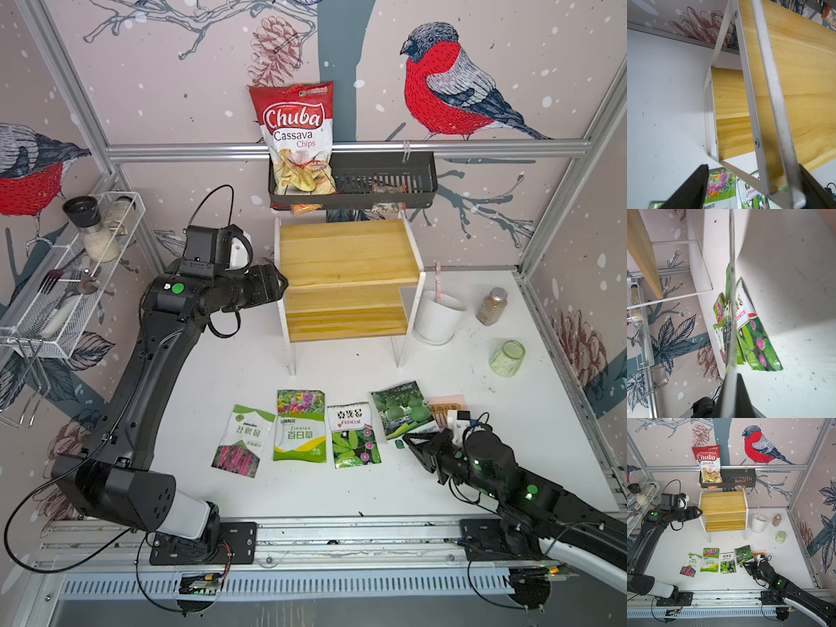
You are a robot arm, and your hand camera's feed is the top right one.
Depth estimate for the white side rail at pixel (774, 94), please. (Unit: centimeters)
7.8 cm
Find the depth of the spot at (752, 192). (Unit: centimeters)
39.9 cm
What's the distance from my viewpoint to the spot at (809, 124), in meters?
0.129 m
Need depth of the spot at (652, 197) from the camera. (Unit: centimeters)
33.3 cm
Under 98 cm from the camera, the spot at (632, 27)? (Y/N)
Y
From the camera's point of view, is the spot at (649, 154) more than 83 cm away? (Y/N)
N
